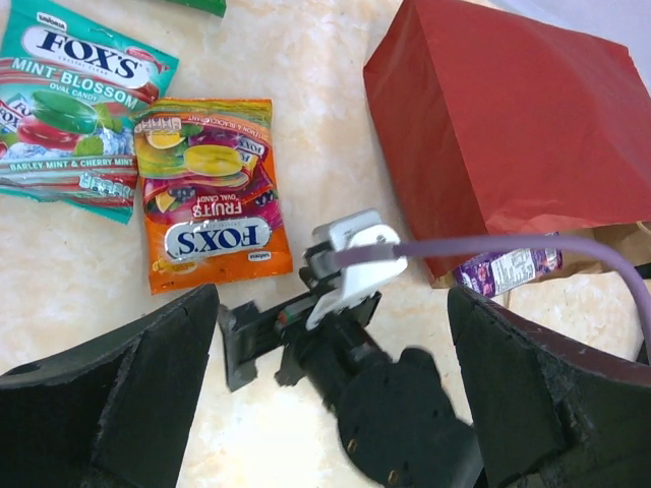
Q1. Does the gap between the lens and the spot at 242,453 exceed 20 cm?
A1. yes

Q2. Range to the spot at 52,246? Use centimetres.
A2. 34.2 cm

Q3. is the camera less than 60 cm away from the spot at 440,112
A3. yes

